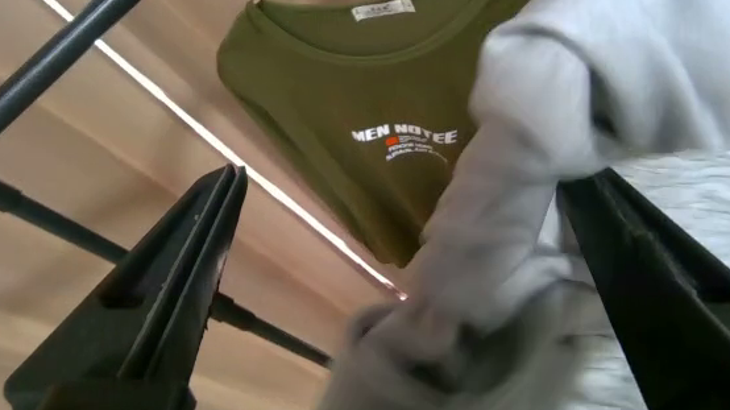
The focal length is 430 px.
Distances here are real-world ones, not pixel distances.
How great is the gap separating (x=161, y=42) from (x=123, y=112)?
0.103m

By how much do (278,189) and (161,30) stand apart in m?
0.307

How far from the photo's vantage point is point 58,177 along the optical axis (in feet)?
1.816

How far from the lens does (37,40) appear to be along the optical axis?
0.471 m

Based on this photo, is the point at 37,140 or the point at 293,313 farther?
the point at 293,313

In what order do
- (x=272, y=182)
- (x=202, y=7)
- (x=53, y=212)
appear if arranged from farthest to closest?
(x=272, y=182)
(x=202, y=7)
(x=53, y=212)

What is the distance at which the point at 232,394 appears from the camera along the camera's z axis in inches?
37.26

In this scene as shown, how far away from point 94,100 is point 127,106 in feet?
0.120

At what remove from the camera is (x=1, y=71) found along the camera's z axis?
1.540 ft

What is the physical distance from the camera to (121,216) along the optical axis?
0.622 meters

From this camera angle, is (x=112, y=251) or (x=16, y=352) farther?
(x=16, y=352)

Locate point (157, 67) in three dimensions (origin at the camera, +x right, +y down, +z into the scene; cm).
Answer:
(-26.8, -17.8, 54.5)

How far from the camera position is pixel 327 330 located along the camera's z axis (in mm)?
1020

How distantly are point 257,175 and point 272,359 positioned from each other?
1.549ft

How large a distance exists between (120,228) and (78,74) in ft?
0.754

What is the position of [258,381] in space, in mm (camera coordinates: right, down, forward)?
(-242, 404, 978)

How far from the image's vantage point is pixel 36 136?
51.8cm

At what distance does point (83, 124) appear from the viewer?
533 millimetres

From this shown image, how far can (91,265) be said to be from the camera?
65.1 centimetres

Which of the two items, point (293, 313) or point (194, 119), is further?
point (293, 313)

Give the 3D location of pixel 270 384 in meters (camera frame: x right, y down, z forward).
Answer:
(-0.222, 0.424, 1.011)

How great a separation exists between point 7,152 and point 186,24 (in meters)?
0.267

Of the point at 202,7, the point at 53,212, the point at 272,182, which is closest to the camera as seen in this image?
the point at 53,212
